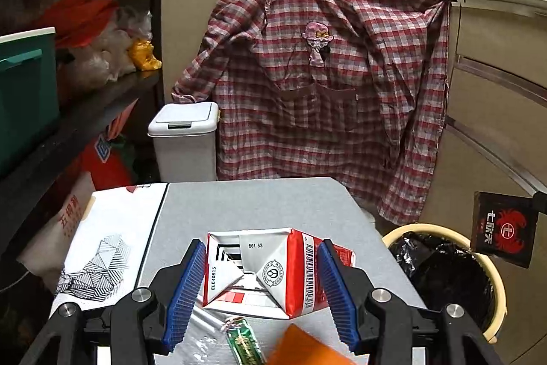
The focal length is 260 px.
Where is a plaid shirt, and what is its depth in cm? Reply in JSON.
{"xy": [332, 84], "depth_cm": 79.1}
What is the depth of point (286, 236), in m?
0.114
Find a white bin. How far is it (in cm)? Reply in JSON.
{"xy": [182, 130], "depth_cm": 66.0}
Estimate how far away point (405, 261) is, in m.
0.342
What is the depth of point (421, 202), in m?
0.684
